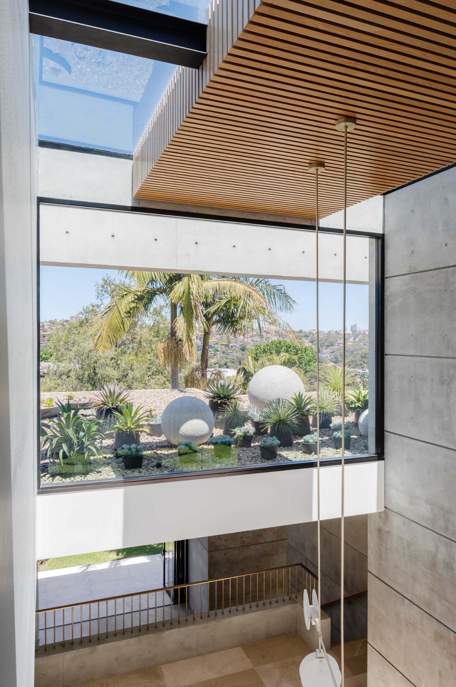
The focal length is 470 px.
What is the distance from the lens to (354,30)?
2.15 metres

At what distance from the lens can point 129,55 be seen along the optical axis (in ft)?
9.89

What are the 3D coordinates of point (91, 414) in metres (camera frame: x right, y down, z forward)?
(-1.40, 0.73, 4.83)

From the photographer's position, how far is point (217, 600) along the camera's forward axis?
29.5 feet

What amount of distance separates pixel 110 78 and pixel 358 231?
3.37 m

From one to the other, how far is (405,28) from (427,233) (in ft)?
10.6

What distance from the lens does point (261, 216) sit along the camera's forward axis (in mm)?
5461

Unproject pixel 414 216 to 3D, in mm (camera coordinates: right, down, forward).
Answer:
(2083, -1421, 5234)

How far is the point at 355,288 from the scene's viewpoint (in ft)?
19.1

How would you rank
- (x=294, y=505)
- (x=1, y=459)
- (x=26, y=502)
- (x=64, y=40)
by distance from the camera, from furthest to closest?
1. (x=294, y=505)
2. (x=64, y=40)
3. (x=26, y=502)
4. (x=1, y=459)

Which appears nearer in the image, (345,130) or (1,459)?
(1,459)

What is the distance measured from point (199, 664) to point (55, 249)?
6236 mm

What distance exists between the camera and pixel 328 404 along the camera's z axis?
18.9 feet

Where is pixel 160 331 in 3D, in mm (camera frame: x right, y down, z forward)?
(-783, -138, 5418)

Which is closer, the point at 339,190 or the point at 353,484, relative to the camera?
the point at 339,190

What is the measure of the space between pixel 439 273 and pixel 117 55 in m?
3.62

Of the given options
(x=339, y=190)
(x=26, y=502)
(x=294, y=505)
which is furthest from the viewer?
(x=294, y=505)

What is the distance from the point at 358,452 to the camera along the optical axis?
577cm

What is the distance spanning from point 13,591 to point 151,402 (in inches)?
159

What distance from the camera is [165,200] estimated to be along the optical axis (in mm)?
5027

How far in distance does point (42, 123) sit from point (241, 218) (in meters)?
2.24

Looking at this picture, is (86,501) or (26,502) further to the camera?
(86,501)

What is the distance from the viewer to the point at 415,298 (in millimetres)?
5215
